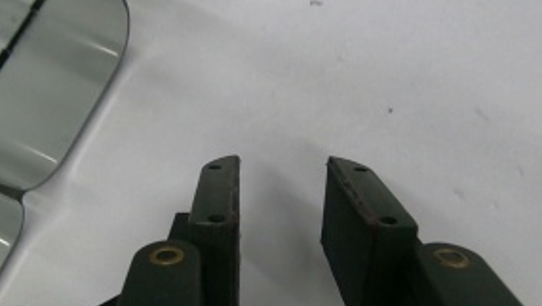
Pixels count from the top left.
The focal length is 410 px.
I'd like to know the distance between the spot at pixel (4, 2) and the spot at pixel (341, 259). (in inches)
5.2in.
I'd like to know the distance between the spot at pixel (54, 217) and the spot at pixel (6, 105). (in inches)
1.5in.
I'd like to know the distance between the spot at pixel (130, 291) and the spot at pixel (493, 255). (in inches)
4.2in.
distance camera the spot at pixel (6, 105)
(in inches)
4.8in.
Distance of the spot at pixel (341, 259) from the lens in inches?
3.4in.
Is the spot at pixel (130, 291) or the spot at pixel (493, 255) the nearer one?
The spot at pixel (130, 291).
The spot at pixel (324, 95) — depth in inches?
5.2in.
